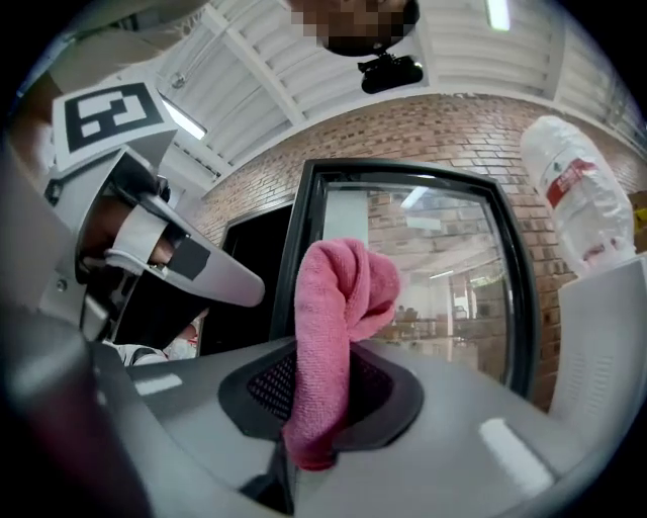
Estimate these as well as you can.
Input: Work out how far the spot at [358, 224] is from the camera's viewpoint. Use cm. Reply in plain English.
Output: From the lens, the spot at [358, 224] is about 22.2cm away.
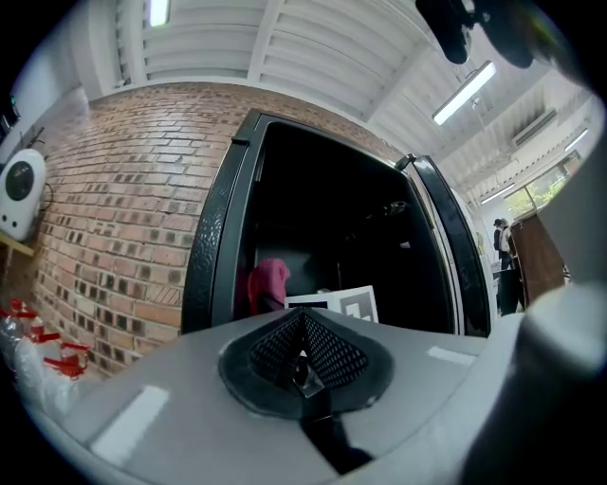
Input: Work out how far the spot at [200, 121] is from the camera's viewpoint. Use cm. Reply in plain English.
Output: From the lens, the spot at [200, 121] is about 57.5cm away.
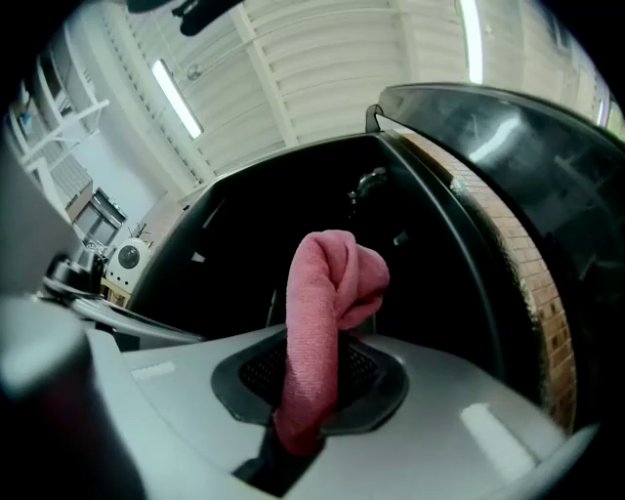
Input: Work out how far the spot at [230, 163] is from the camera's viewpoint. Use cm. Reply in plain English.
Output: From the lens, the spot at [230, 163] is about 199.1cm away.
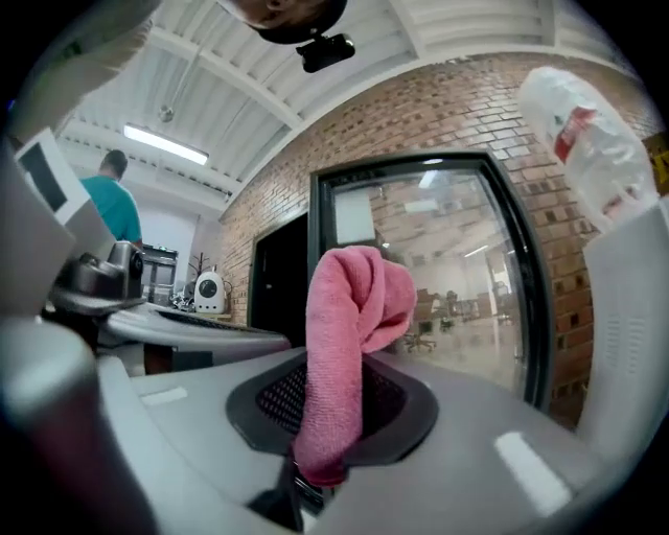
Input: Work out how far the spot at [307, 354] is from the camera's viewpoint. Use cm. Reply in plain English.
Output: From the lens, the spot at [307, 354] is about 8.1cm away.
